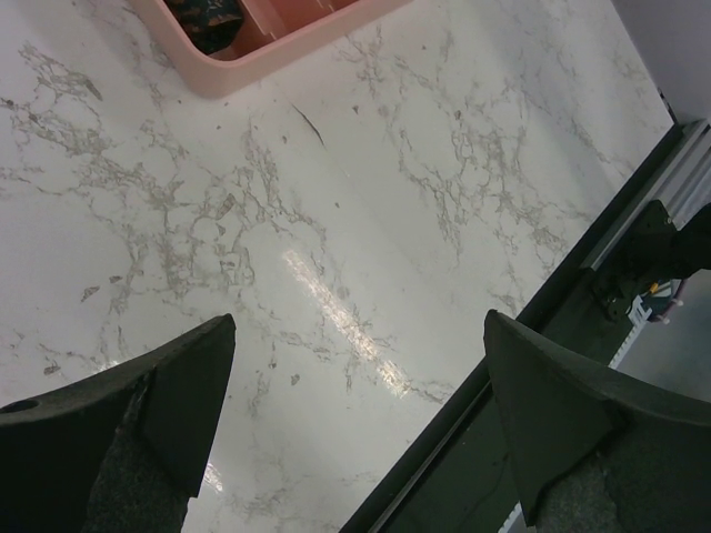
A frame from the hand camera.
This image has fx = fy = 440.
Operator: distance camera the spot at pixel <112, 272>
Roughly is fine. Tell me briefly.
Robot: It's 344 mm away.
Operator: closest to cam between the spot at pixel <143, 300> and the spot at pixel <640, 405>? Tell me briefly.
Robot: The spot at pixel <640, 405> is closer.
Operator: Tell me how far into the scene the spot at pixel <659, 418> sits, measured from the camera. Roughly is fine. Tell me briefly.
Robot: 63 mm, roughly.
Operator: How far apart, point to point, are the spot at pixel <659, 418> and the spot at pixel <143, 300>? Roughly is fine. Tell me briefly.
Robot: Roughly 364 mm in a straight line.
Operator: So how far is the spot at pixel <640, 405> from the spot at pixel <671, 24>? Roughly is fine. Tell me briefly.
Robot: Roughly 810 mm.
